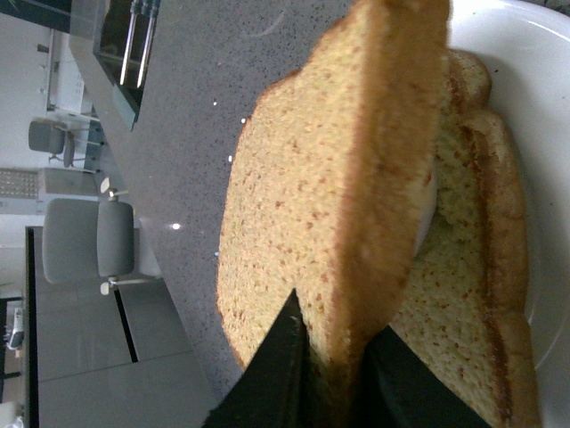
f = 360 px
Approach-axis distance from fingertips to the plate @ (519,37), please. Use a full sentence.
The remaining forward travel before the fingers are even with the plate is 6.4 cm.
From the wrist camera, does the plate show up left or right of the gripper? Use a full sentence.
In this image, the plate sits on the gripper's right.
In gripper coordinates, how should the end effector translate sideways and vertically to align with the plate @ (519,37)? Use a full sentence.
To center the plate @ (519,37) on the tool axis, the gripper moves 7.5 cm to the right and 6.3 cm up.
